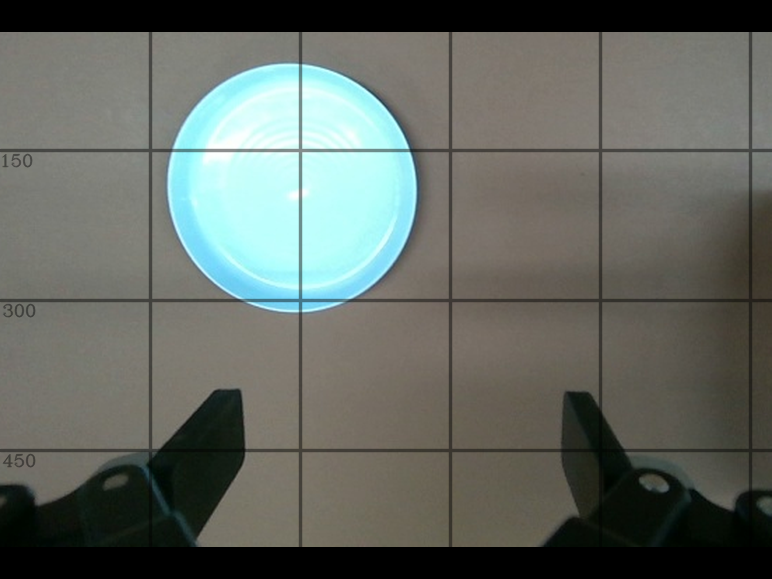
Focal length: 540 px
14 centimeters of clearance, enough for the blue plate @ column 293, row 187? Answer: no
